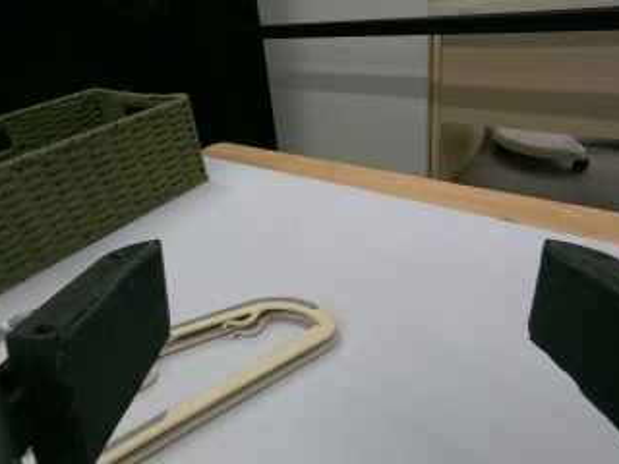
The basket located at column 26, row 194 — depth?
43 cm
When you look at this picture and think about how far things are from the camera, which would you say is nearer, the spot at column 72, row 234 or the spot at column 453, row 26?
The spot at column 72, row 234
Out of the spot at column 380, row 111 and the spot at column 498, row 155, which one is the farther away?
The spot at column 498, row 155
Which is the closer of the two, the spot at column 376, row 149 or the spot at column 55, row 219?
The spot at column 55, row 219
